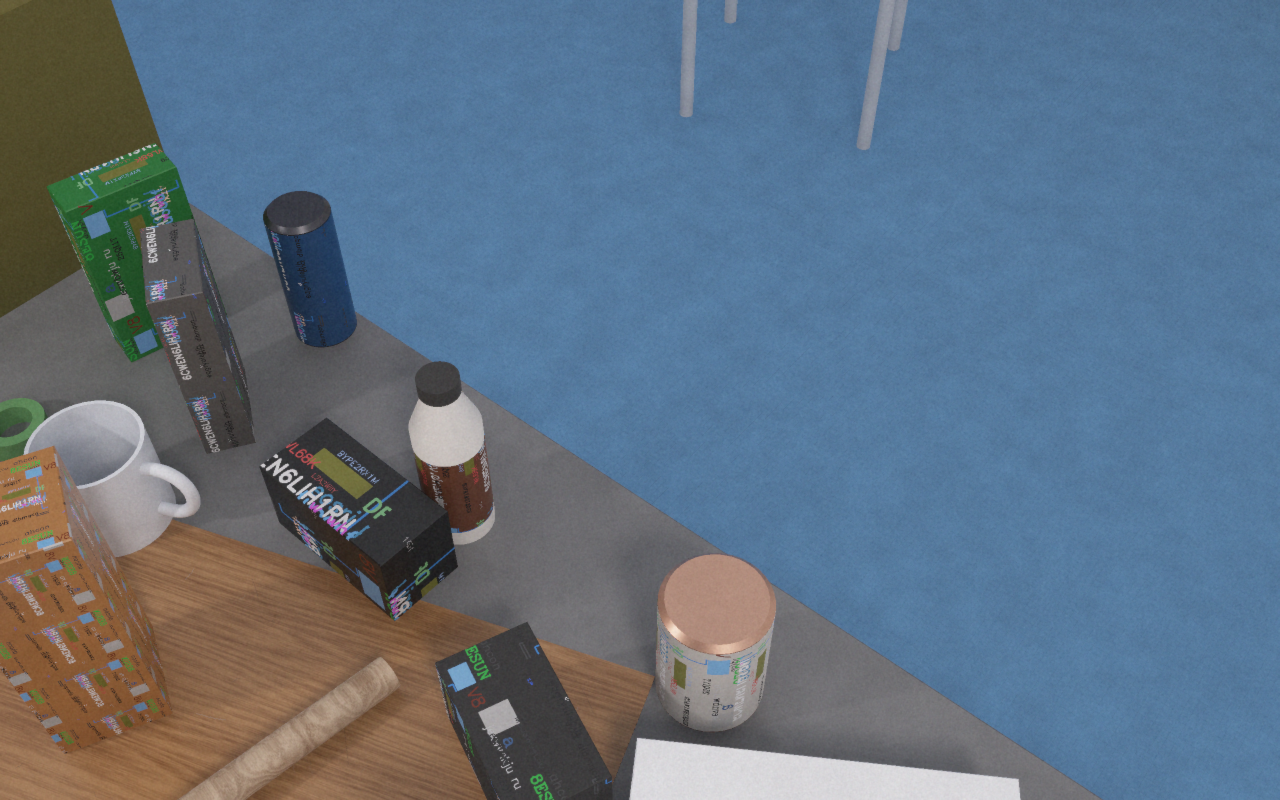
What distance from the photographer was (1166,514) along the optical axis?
1.964 metres

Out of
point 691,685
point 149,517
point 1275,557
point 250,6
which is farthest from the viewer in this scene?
point 250,6

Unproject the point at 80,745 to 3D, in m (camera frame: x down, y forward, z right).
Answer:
(0.228, 0.824, -0.369)

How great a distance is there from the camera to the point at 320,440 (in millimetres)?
912

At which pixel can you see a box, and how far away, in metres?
(196, 334), 0.903 metres

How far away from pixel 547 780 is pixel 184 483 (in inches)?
13.95

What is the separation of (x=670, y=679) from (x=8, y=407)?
587 millimetres

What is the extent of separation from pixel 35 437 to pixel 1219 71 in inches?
104.36

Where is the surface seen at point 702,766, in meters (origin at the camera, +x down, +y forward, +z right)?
(0.221, 0.754, 0.038)

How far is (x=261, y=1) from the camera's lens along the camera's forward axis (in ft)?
9.670

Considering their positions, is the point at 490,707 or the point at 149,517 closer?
the point at 490,707

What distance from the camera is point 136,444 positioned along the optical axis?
3.113ft

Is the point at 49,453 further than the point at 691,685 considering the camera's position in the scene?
No

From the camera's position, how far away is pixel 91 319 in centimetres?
109.5

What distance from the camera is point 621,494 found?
0.970 m

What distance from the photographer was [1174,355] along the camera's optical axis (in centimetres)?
219.3

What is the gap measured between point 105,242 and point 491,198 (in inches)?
60.13

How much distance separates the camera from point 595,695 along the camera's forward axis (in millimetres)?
854
